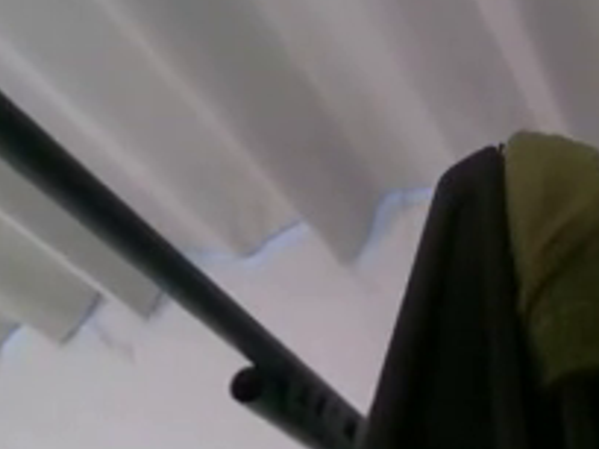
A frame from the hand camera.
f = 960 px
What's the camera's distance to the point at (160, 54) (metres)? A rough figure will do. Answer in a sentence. The range from the camera to the point at (160, 54) is 1.20m.
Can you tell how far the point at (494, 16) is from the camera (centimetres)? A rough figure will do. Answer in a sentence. The point at (494, 16) lies at roughly 122cm from the camera.
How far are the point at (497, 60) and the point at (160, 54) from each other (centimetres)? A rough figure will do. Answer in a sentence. The distance of the point at (497, 60) from the point at (160, 54) is about 47cm.
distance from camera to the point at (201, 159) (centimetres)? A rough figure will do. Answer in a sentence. The point at (201, 159) is at a depth of 145cm.
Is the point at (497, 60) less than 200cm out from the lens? yes
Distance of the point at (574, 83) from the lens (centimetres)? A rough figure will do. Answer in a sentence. Measured from the camera, the point at (574, 83) is 129cm away.
